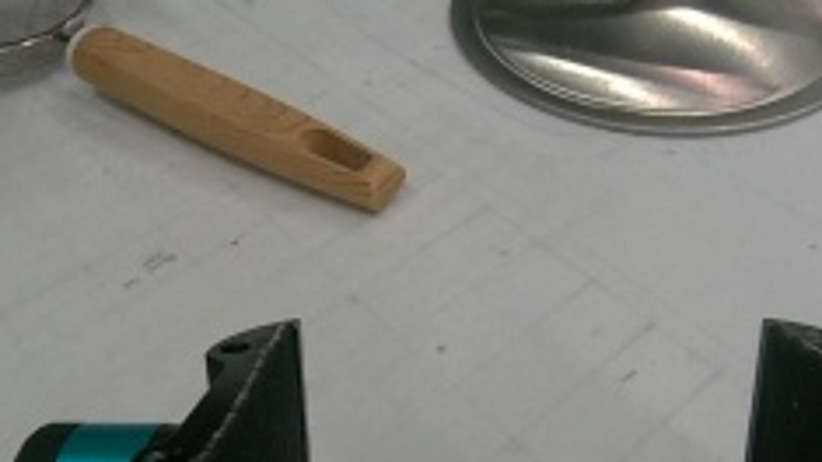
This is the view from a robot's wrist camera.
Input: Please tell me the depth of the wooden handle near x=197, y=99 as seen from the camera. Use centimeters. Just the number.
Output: 22.4
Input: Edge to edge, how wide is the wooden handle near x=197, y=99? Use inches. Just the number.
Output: 0.8
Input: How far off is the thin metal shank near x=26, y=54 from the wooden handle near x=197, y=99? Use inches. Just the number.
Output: 3.3
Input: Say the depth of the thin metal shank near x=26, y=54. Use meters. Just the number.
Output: 0.259
